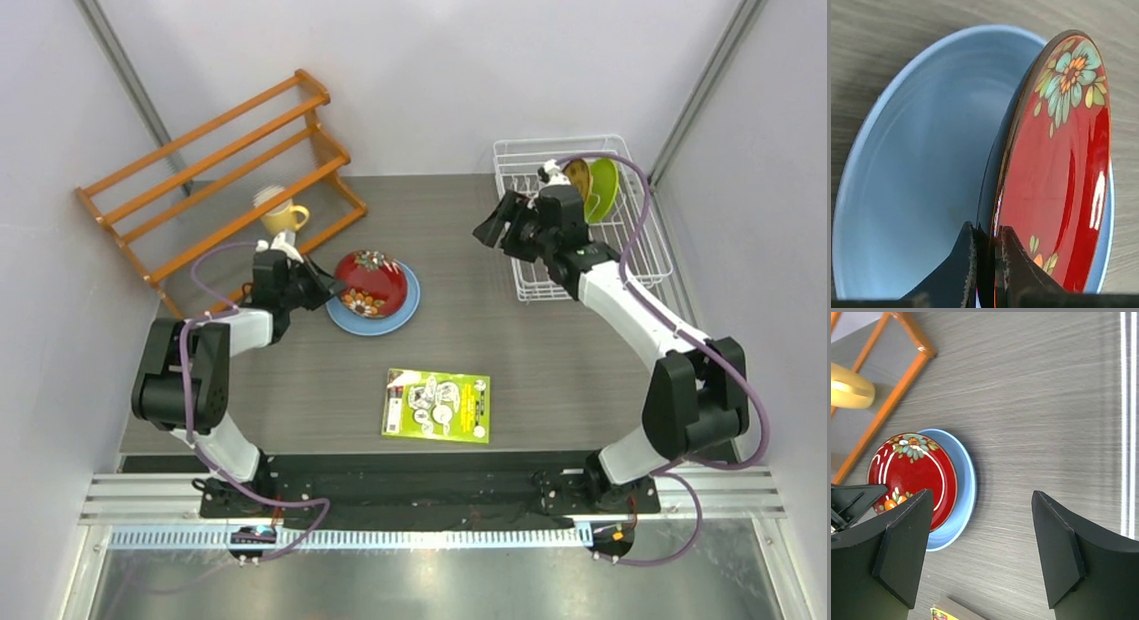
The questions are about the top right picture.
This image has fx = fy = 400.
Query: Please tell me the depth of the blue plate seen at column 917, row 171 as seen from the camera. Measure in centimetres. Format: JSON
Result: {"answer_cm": 20}
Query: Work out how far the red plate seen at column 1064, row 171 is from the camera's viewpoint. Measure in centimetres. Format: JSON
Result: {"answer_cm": 21}
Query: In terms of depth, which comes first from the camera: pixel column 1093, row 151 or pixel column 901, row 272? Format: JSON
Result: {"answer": "pixel column 901, row 272"}
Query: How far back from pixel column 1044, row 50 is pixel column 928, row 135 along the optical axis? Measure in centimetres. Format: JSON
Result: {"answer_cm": 4}
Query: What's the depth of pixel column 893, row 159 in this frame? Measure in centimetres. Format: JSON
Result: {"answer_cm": 19}
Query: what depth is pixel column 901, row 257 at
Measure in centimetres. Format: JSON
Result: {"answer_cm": 19}
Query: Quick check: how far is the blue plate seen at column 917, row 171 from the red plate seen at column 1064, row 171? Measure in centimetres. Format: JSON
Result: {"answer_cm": 8}
